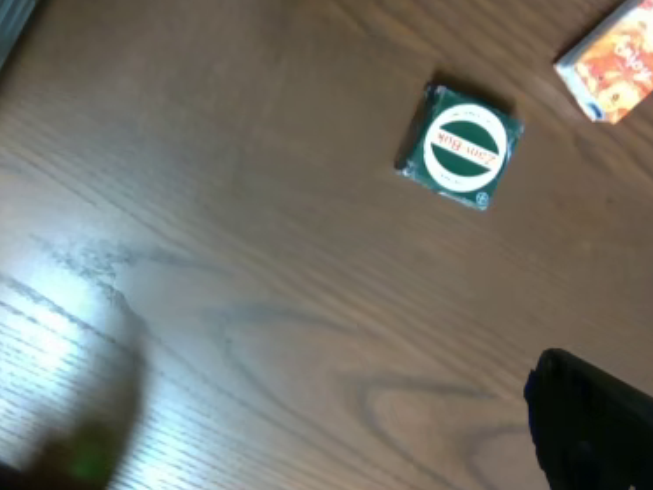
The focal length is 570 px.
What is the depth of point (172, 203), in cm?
37.7
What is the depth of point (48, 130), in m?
0.36
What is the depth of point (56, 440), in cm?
39.1
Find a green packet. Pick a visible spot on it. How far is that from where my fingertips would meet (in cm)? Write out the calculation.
Where the fingertips would meet: at (243, 384), depth: about 9.5 cm
Green packet: at (464, 140), depth: about 36.2 cm
Forward = object depth - fingertip depth = 36.2 - 9.5 = 26.7 cm
Right of the fingertips: about 13.8 cm
Down from the fingertips: about -6.1 cm
Distance = sqrt(forward^2 + right^2 + down^2) = sqrt(26.7^2 + 13.8^2 + (-6.1)^2) = 30.7 cm
